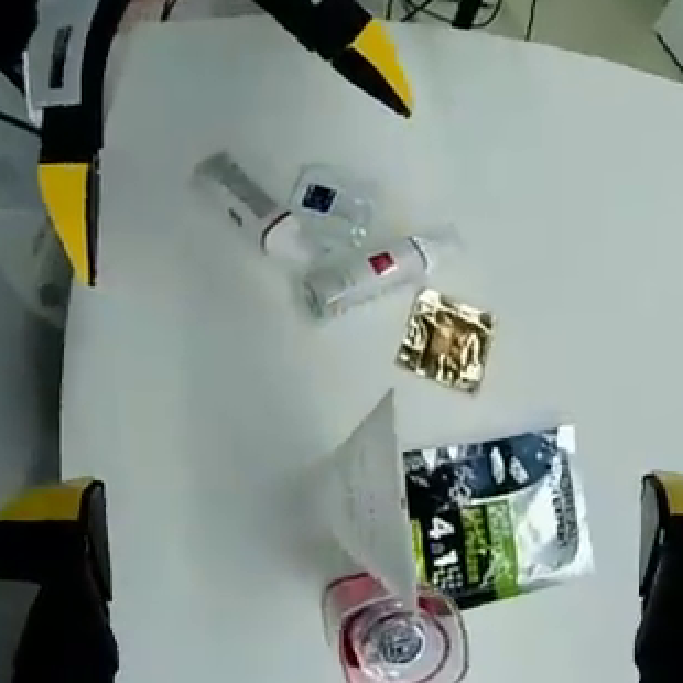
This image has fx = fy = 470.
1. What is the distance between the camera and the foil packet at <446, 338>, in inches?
~13.1 inches.
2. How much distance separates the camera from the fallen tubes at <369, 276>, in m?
~0.312 metres.
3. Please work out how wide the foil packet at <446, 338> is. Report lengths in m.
~0.064 metres.
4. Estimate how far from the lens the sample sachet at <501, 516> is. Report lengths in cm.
~27.9 centimetres.
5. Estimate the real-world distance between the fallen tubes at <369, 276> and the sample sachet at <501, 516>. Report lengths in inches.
~7.4 inches.
